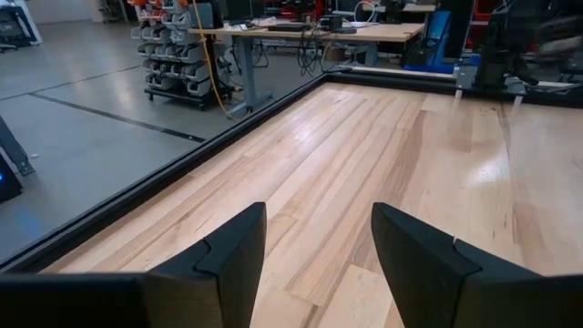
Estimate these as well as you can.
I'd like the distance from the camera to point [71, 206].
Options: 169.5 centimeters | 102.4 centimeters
169.5 centimeters
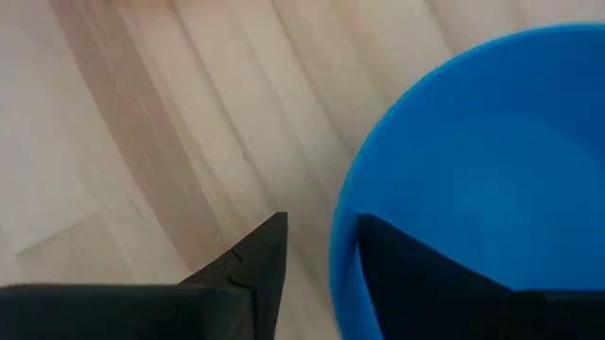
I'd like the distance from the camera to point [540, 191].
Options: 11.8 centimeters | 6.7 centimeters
11.8 centimeters
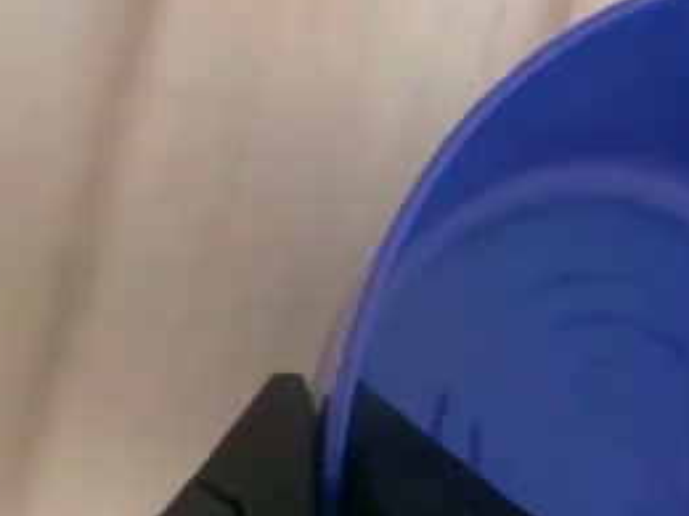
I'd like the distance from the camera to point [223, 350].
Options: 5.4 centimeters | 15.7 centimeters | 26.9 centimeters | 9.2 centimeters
15.7 centimeters
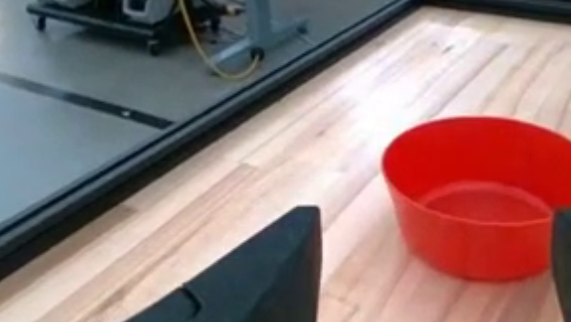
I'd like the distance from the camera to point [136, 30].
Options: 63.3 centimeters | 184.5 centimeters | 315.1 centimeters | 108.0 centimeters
315.1 centimeters
